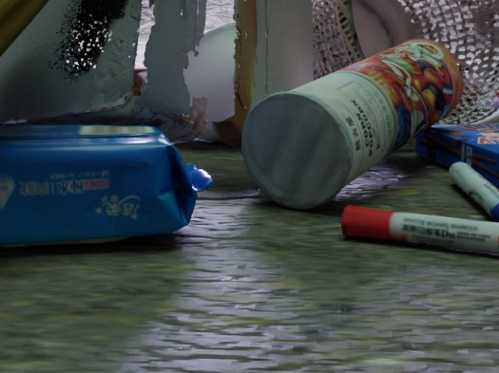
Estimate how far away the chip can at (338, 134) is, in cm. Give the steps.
Edge pixels: (247, 169), (462, 83)
Physical span parallel to the image plane ≈ 15.9 cm
Span in the image = √((462 − 247)² + (169 − 83)²) = 232 px
Focal length ≈ 870 px
Depth = focal length × physical span / span in the image = 870 × 15.9 / 232 = 59.6 cm
